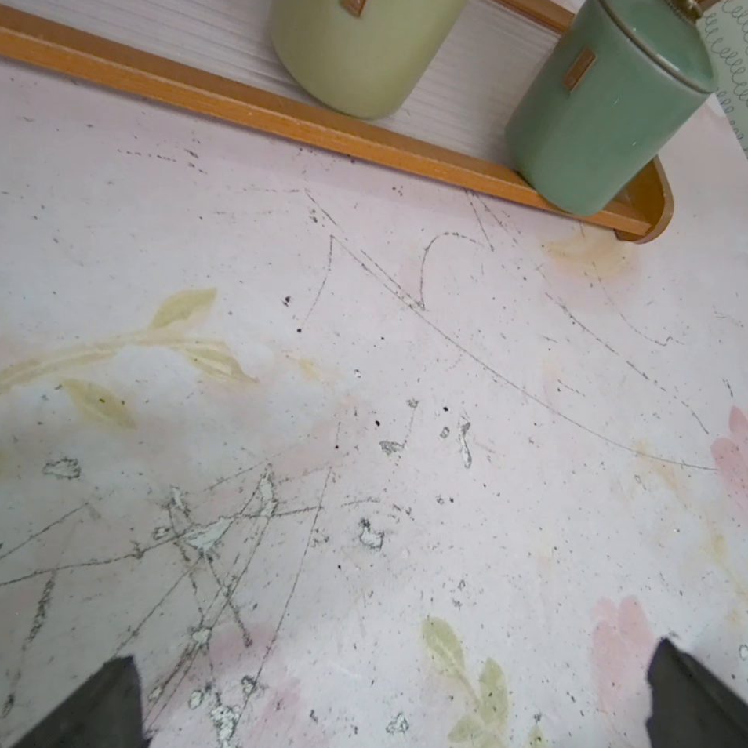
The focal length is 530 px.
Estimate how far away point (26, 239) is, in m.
0.187
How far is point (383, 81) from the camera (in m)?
0.250
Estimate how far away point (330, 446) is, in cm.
22.0
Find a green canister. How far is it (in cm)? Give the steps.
Position in the image: (622, 82)
Endpoints: (551, 54), (672, 134)
Size in the image = √((672 - 551)² + (134 - 54)²) = 145 px
True size ≈ 7.4 cm
Distance = focal length × true size / size in the image = 530 × 7.4 / 145 = 27.0 cm
